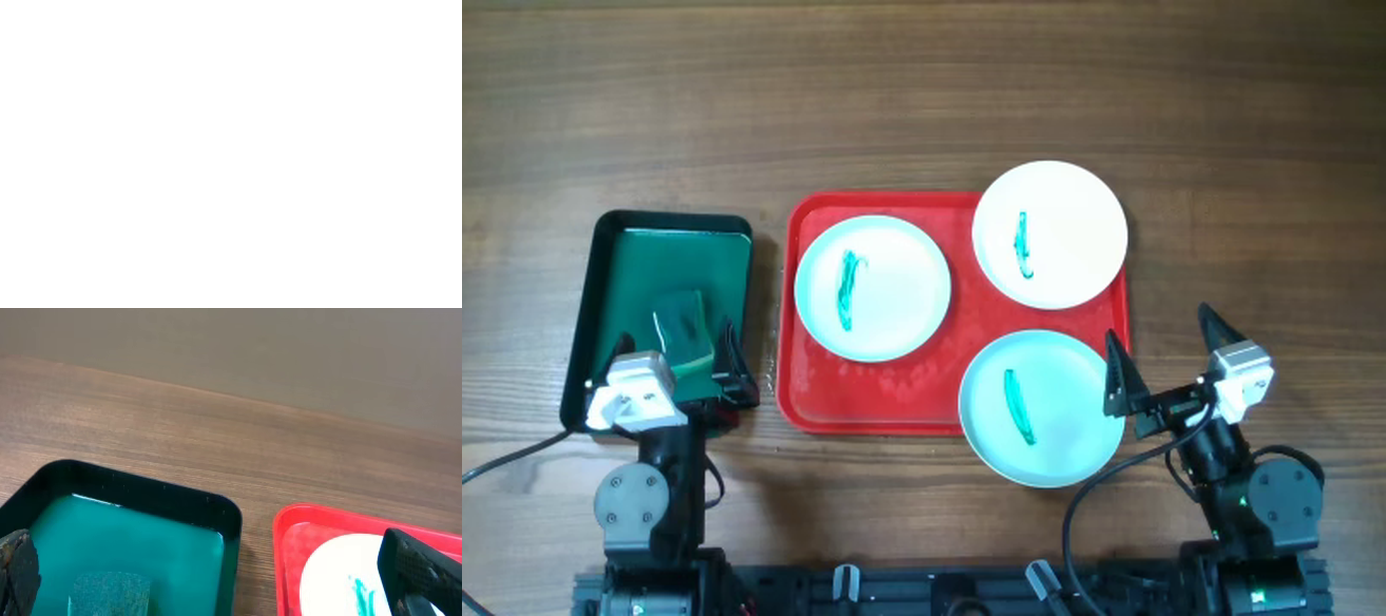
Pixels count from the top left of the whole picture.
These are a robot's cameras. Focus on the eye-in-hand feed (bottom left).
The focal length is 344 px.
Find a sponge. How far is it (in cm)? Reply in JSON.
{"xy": [111, 593], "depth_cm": 22.7}
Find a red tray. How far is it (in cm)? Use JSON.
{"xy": [293, 554], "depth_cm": 32.0}
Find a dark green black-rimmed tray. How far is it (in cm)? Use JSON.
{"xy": [136, 521], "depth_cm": 32.2}
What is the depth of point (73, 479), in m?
0.33
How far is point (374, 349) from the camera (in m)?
0.56
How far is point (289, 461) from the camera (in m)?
0.46
